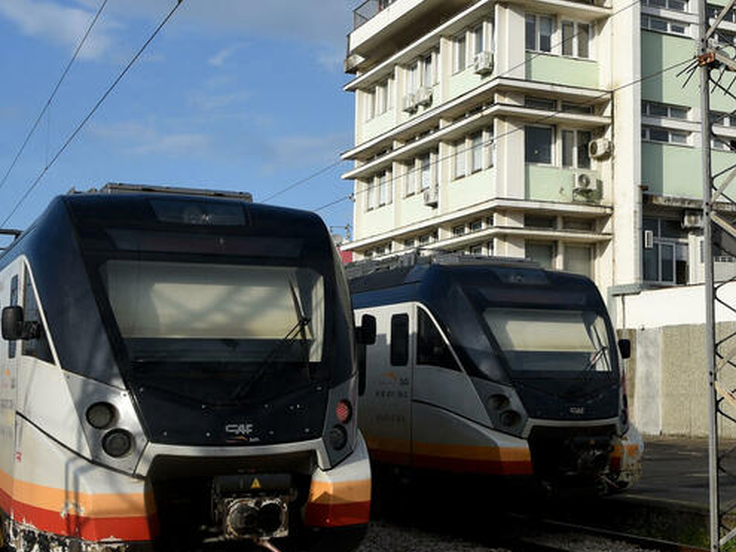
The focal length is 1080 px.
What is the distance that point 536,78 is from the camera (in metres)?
33.7

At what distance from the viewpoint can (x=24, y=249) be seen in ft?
29.1

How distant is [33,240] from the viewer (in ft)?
28.1

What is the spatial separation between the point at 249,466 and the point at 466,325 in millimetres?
5633

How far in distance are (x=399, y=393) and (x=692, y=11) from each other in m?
26.6

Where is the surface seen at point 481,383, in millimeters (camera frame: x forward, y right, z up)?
(12209, 1283, -1211)

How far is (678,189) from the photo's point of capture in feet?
112

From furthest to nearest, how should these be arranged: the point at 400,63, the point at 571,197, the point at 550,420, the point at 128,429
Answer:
the point at 400,63 → the point at 571,197 → the point at 550,420 → the point at 128,429

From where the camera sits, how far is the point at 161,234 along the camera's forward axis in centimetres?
814

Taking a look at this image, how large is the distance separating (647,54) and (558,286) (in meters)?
23.4

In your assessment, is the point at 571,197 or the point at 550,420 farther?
the point at 571,197

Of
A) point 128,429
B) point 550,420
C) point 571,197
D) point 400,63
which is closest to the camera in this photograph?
point 128,429

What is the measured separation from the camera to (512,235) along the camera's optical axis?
33.0 metres

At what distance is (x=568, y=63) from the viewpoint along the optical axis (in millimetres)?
34199

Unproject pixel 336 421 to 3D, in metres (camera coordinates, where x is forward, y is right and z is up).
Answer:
(7.81, -0.21, -1.04)

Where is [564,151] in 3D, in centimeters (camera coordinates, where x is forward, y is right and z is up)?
(3430, 630, 402)

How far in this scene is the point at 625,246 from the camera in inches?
1291

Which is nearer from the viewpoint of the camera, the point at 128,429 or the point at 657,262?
the point at 128,429

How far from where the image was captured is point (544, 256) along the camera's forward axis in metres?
34.0

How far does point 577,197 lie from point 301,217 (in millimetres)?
25953

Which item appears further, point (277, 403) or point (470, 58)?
point (470, 58)

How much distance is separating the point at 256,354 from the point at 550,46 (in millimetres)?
28653

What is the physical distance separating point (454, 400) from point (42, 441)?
596cm
